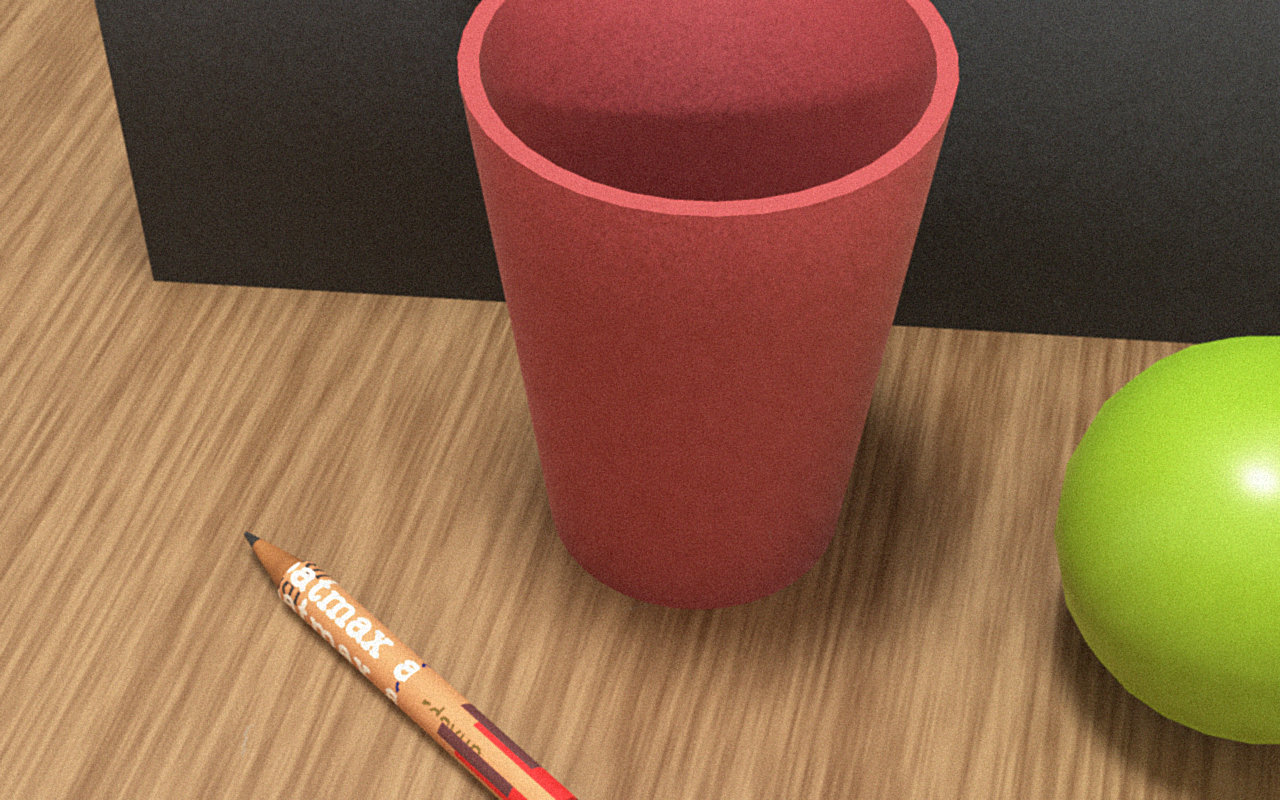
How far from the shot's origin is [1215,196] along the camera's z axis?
373 millimetres

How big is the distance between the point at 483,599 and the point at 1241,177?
0.487 ft

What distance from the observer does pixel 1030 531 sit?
365 millimetres

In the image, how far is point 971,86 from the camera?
0.361 metres

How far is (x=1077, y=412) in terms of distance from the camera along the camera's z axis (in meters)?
0.385

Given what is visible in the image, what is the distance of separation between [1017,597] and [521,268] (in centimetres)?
10.5

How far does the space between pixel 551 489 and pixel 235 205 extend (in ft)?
0.291

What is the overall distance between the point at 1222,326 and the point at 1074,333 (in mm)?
27

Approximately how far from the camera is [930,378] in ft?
1.283

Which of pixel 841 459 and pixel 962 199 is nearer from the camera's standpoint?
pixel 841 459

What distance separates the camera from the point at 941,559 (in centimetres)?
36.0

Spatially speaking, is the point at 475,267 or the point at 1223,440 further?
the point at 475,267

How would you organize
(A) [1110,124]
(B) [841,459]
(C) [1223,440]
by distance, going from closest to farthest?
(C) [1223,440], (B) [841,459], (A) [1110,124]

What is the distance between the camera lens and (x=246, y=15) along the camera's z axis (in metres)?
0.364

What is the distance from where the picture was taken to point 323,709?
0.338 metres

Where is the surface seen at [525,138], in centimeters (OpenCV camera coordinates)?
(-1.8, -4.0, 32.9)

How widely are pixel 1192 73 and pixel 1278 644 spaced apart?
0.105 meters

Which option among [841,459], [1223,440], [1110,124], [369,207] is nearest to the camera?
[1223,440]

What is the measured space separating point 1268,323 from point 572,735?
153mm

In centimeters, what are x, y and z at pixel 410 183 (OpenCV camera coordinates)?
(-4.1, -3.9, 38.7)

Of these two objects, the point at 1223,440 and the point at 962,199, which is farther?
the point at 962,199

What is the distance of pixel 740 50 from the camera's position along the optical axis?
1.114 ft

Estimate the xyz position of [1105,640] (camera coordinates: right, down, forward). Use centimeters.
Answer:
(6.9, 3.5, 31.7)
